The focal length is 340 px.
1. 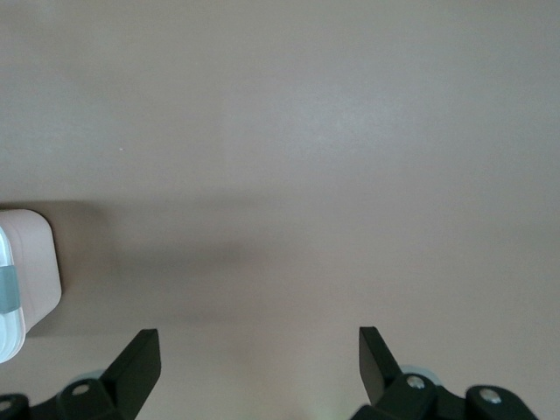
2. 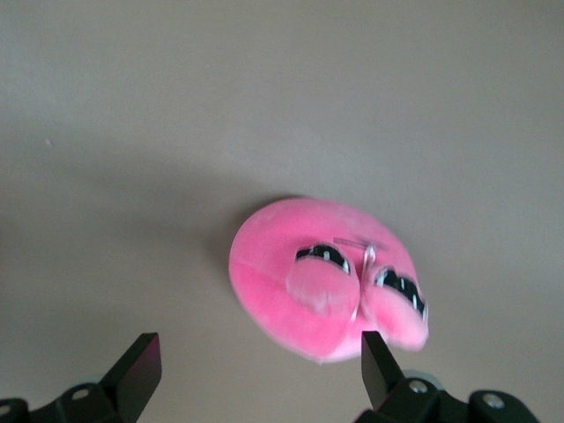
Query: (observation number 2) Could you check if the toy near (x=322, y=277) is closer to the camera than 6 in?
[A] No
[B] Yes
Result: A
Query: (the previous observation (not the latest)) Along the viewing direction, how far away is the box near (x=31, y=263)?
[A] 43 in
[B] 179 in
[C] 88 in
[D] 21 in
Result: D
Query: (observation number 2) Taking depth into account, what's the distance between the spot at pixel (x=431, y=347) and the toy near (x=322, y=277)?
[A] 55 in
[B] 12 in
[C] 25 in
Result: B
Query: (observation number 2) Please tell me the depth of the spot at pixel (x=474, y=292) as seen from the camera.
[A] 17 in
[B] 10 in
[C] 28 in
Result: A
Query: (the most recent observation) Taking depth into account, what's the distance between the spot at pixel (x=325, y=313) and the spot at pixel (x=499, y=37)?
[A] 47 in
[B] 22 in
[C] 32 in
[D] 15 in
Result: D
